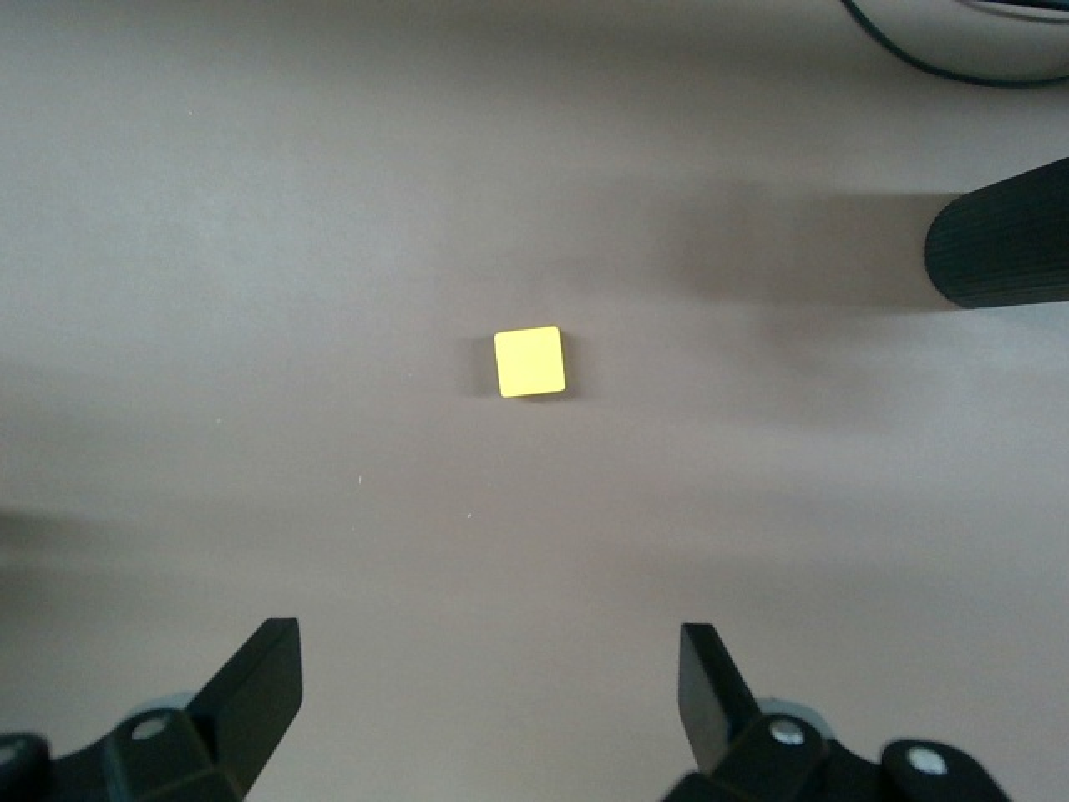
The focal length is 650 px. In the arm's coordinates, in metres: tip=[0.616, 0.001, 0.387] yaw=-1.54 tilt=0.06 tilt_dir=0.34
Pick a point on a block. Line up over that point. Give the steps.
Block: at (528, 361)
Going straight down, the gripper lands at: (529, 445)
Error right in the picture ≈ 0.001 m
Error up in the picture ≈ 0.071 m
Picture right, in the arm's axes = (cos(yaw), sin(yaw)) = (cos(-1.54), sin(-1.54)) = (0.031, -1.000)
Picture up, in the arm's axes = (-sin(yaw), cos(yaw)) = (1.000, 0.031)
Move = error right · picture right + error up · picture up = 0.001 · (0.031, -1.000) + 0.071 · (1.000, 0.031) = (0.071, 0.001) m
New position = tip + move = (0.616, 0.001) + (0.071, 0.001) = (0.687, 0.002) m
Distance to move = √(0.071² + 0.001²) = 0.071 m
Lined up before moving (within 0.02 m)? 0.071 ≥ 0.02, so no
